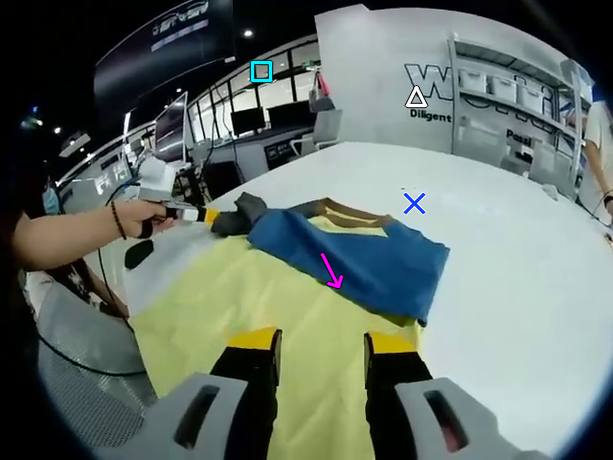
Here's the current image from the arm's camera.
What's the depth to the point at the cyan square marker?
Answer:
295.5 centimetres
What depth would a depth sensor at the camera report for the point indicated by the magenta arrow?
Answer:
23.8 centimetres
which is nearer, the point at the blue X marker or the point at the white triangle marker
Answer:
the point at the blue X marker
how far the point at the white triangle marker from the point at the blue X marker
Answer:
237.7 centimetres
